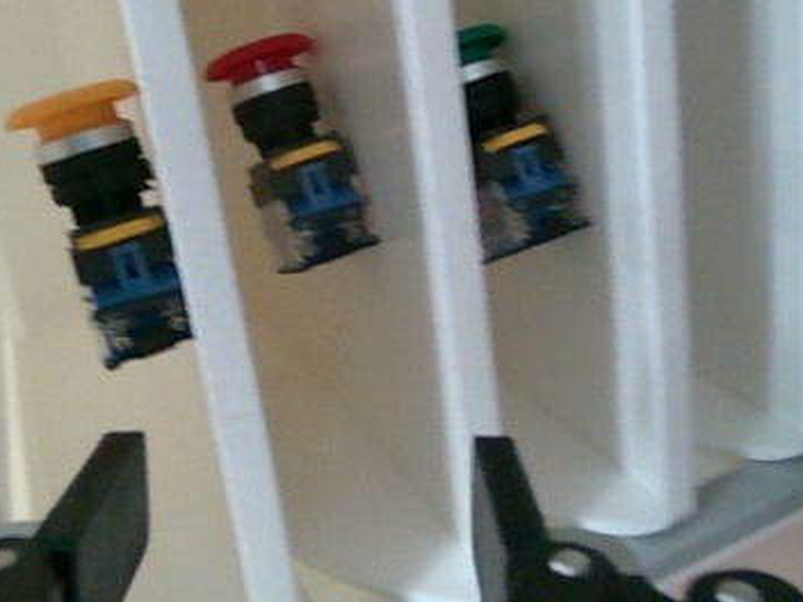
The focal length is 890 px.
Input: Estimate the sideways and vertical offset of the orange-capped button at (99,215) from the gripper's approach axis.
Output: Left 63 millimetres, up 43 millimetres.
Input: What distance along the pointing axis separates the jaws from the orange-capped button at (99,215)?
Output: Approximately 88 millimetres.
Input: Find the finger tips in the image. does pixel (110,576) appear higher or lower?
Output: Lower.
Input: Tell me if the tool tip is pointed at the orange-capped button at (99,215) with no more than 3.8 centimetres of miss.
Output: No.
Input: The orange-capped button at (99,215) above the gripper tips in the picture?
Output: Yes.
